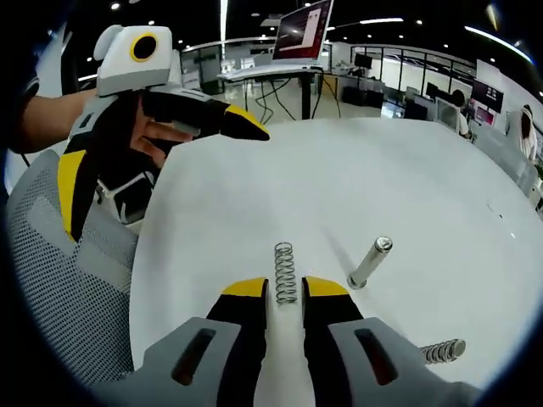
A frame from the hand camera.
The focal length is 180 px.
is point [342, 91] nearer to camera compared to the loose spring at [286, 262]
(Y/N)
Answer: N
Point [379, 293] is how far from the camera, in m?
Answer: Maybe 0.116 m.
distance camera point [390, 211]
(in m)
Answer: Depth: 0.184 m.
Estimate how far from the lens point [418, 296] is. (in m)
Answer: Estimated at 0.104 m.
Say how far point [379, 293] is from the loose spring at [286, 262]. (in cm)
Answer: That's roughly 8.5 cm.
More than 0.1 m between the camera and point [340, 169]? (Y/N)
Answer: Y
